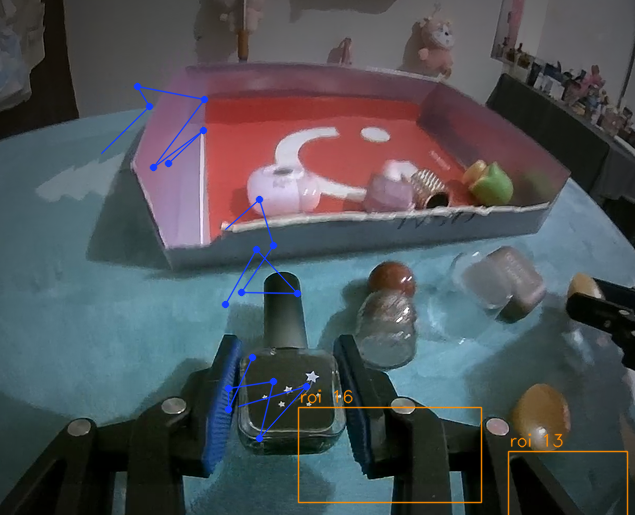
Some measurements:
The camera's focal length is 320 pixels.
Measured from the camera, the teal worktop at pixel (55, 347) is 12.1cm away.
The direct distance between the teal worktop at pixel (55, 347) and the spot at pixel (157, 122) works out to 14.3cm.
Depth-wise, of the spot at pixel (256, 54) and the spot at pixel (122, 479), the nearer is the spot at pixel (122, 479).
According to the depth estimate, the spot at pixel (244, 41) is 84.3cm from the camera.
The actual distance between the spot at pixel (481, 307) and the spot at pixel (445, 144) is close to 27.5cm.
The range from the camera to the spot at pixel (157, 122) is 16.5cm.
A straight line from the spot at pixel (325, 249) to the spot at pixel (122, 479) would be 15.9cm long.
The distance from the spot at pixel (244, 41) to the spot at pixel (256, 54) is 15.3cm.
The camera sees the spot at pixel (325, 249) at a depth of 18.6cm.
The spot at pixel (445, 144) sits 35.2cm from the camera.
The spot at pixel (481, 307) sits 14.3cm from the camera.
